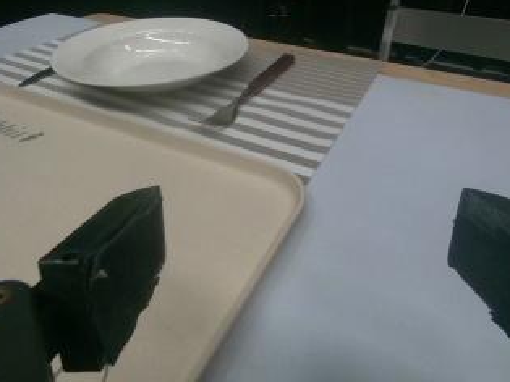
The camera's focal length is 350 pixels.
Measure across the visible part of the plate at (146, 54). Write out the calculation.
Real span ≈ 20.3 cm
Edges: (52, 55), (242, 55)
Apparent span = 242 - 52 = 190 px
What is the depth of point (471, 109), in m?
0.359
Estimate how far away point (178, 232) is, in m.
0.229
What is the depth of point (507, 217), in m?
0.075
